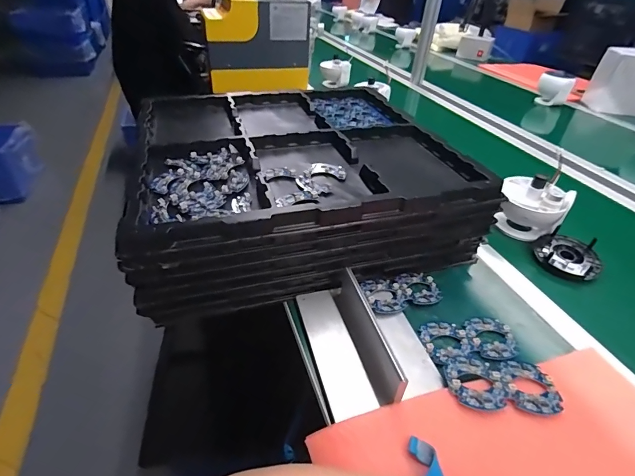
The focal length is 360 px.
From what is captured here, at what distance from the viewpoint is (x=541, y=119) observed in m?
1.446

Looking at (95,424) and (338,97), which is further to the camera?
(95,424)

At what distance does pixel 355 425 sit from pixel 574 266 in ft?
1.562

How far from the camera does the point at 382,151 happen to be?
0.642 m

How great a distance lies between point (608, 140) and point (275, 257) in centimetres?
167.6

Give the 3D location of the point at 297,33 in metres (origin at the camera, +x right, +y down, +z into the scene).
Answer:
(-0.065, -0.652, 1.152)

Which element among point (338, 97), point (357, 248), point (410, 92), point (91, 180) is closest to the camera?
point (357, 248)

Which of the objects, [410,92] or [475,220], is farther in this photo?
[410,92]

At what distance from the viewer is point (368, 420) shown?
37.7 cm

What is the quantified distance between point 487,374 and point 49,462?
3.818ft

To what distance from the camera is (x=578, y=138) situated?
1.621 metres

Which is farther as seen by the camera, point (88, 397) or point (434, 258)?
point (88, 397)

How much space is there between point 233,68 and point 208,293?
93.7 cm

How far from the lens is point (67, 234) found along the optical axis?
154.5 cm

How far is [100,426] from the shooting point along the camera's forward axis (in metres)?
1.040

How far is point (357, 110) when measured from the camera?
812 millimetres

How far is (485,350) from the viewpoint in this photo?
1.545 ft

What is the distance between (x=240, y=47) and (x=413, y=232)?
0.937 meters

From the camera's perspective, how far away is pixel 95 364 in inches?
43.45

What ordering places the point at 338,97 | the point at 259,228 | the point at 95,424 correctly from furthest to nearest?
the point at 95,424 > the point at 338,97 > the point at 259,228

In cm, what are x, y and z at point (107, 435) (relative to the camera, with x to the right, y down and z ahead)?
(-61.0, 57.2, 103.2)

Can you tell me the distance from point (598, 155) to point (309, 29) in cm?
130.4

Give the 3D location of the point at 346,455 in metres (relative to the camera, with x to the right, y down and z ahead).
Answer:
(0.028, 0.215, 0.359)
